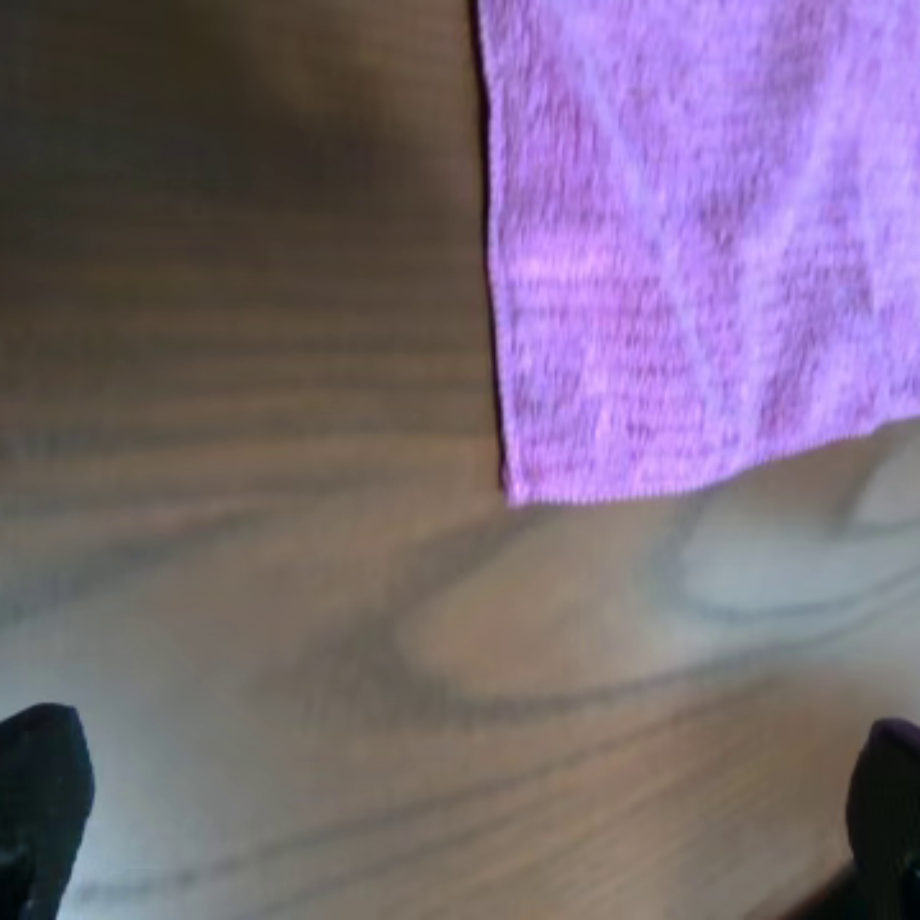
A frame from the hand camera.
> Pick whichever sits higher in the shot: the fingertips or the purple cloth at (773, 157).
The purple cloth at (773, 157).
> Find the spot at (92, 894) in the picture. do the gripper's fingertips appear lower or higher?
Higher.
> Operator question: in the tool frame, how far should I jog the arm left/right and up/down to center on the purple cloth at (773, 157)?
Right: 8 centimeters / up: 5 centimeters.
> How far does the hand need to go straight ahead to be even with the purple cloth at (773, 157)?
Around 17 centimeters.
